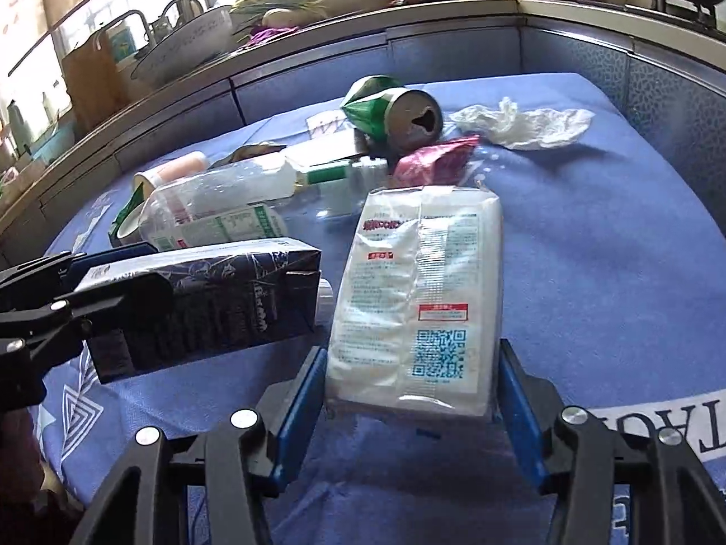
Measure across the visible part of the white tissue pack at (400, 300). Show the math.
Actual span ≈ 5.9 cm
Opposite edges: (337, 295), (501, 308)
Span in the image = √((501 - 337)² + (308 - 295)²) = 165 px
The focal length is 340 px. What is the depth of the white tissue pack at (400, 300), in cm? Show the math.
Depth = focal length · actual span / span in the image = 340 · 5.9 / 165 = 12.2 cm
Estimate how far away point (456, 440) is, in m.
0.14
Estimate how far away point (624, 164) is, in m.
0.23
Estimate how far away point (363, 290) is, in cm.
12.3
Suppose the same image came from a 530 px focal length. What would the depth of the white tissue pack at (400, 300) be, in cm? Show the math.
Depth = focal length · actual span / span in the image = 530 · 5.9 / 165 = 19.0 cm
